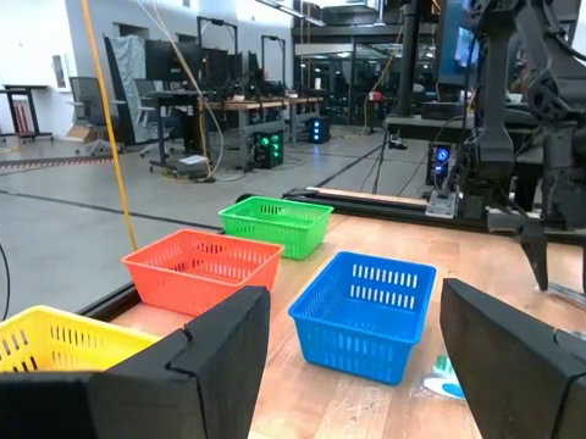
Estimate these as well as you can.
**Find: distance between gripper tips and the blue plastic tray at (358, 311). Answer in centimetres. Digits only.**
34.8

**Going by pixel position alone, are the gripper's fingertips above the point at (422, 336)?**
yes

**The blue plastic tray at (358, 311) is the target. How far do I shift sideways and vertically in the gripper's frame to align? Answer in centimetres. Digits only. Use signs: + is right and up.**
[3.5, -19.0]

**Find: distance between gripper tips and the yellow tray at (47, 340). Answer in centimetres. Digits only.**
34.3

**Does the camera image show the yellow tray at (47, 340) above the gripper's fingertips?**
no

